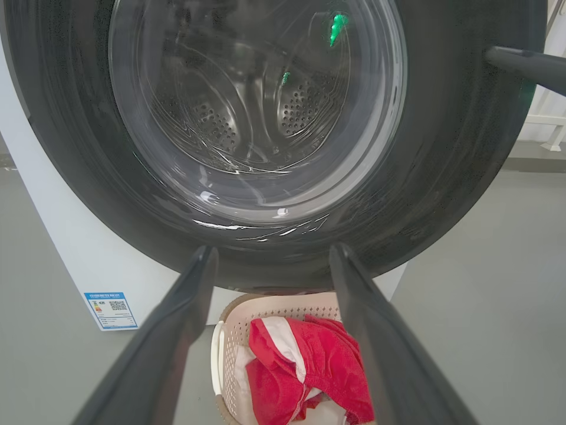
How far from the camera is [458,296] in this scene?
76.7cm

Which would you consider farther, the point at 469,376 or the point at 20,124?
the point at 469,376

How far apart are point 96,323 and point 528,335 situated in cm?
99.1

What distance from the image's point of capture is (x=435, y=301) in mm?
739

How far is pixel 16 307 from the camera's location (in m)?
0.54

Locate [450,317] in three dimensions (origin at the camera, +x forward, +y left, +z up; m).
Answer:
(0.703, -0.416, -0.260)

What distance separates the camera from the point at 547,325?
72.8 cm

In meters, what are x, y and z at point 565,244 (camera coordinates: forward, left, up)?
(1.069, -1.068, -0.118)

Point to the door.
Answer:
[456, 148]

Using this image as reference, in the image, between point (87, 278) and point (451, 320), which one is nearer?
point (87, 278)

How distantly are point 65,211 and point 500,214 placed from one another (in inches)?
56.53

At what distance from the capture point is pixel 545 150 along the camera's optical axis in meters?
1.42

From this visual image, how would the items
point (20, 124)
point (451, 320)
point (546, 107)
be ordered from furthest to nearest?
1. point (546, 107)
2. point (451, 320)
3. point (20, 124)

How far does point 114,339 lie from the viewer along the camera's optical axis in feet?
1.73

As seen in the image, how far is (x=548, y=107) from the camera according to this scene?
1.35 metres

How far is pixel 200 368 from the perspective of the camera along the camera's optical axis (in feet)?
1.60

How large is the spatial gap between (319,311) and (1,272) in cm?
70.7

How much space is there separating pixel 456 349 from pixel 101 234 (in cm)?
74.7
